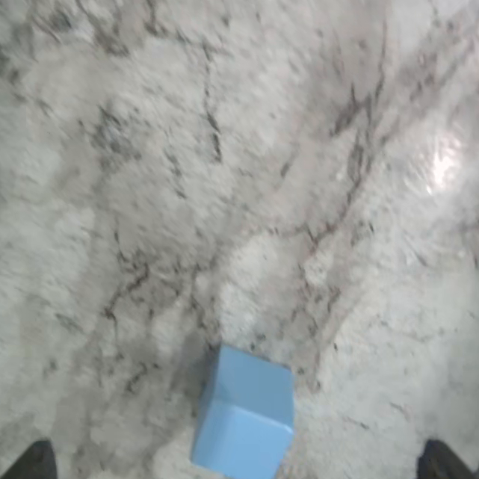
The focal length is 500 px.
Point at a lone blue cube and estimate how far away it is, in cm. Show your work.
Location: (244, 426)
Edges: (200, 403), (294, 433)
Size in the image = sqrt((294 - 200)^2 + (433 - 403)^2) = 99 px
Physical size: about 3.4 cm
Depth = focal length * physical size / size in the image = 500 * 3.4 / 99 = 17.2 cm
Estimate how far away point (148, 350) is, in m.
0.201
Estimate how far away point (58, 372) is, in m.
0.208
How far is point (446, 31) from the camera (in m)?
0.155
